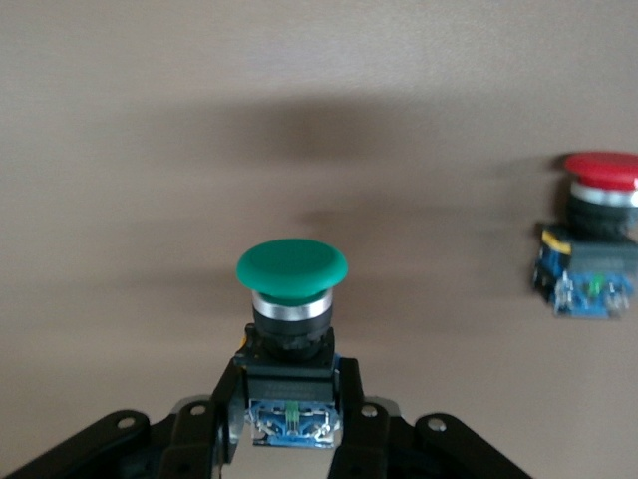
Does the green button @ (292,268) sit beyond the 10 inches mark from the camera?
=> no
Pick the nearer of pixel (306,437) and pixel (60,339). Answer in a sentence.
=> Of pixel (306,437) and pixel (60,339), nearest the camera position is pixel (306,437).
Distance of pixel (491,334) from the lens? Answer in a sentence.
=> The distance from the camera to pixel (491,334) is 9.2 inches.
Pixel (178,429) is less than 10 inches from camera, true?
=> yes
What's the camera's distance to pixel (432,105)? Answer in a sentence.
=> Pixel (432,105) lies at roughly 7.4 inches from the camera.
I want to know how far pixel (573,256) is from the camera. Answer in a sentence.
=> The range from the camera to pixel (573,256) is 7.2 inches.
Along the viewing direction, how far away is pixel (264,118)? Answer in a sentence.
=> Seen from the camera, pixel (264,118) lies at a depth of 7.8 inches.
